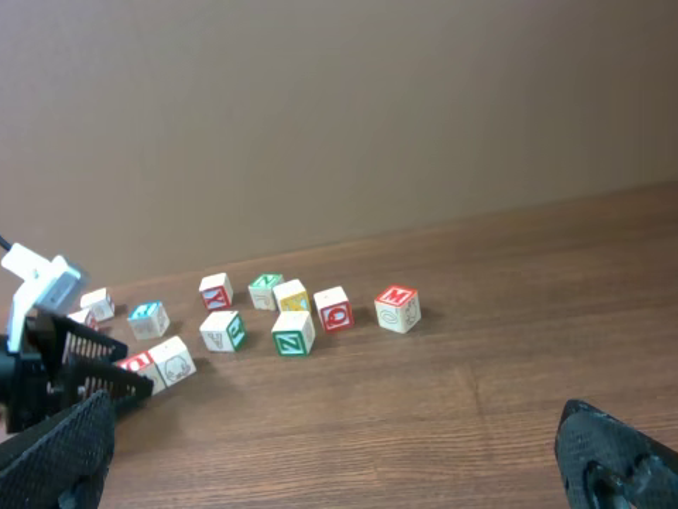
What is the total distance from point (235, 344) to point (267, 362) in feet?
0.150

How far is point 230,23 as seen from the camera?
525 mm

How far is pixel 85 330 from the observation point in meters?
0.411

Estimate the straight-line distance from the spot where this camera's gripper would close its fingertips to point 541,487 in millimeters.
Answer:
235

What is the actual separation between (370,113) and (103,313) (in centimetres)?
41.9

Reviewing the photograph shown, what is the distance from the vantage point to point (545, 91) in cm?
55.5

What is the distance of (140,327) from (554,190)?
21.42 inches

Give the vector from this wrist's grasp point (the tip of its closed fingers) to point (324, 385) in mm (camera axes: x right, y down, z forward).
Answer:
(-12, 76, 292)

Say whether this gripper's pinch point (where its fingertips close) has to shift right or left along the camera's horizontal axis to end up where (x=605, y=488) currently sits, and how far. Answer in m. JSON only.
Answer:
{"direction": "right", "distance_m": 0.048}

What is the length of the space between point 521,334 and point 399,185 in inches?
11.01

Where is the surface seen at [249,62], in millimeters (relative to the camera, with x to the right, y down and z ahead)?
(-107, -229, 544)

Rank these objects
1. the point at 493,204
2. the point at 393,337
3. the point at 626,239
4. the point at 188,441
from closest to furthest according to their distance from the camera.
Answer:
the point at 188,441, the point at 393,337, the point at 626,239, the point at 493,204

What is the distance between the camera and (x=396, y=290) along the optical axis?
0.442 metres

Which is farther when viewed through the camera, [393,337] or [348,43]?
[348,43]

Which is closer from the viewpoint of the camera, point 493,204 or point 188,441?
point 188,441

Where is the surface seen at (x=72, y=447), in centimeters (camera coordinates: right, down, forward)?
(-4.7, 3.4, 8.0)

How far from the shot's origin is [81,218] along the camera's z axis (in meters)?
0.634

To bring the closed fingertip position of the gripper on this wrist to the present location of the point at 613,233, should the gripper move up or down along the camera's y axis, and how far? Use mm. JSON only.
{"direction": "up", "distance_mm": 57}

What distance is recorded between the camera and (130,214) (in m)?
0.630

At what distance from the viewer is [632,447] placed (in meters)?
0.073

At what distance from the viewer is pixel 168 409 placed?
1.315 ft

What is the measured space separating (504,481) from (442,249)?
0.319m

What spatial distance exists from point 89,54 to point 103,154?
12.2 centimetres

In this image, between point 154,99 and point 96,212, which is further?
point 96,212

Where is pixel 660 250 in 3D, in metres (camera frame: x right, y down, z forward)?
(0.324, -0.004, 0.459)

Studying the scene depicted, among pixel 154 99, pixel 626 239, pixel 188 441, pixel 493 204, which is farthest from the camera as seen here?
pixel 493 204

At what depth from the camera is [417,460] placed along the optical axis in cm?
30.3
